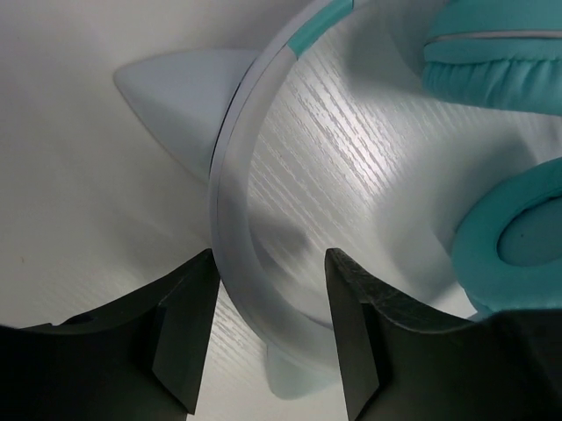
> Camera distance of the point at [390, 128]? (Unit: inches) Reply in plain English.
From the viewpoint of this photo, the point at [390, 128] is 6.0 inches away.
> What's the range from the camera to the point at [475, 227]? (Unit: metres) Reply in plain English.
Measured from the camera, the point at [475, 227] is 0.166 metres away.
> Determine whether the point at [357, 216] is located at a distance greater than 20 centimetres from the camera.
No
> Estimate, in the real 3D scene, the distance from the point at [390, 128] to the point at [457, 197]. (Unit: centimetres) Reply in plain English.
The actual distance between the point at [390, 128] and the point at [457, 197] is close to 5.5 centimetres.
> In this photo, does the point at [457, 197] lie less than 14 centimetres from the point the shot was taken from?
No
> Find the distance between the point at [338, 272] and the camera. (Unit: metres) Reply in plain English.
Looking through the camera, the point at [338, 272] is about 0.112 metres away.
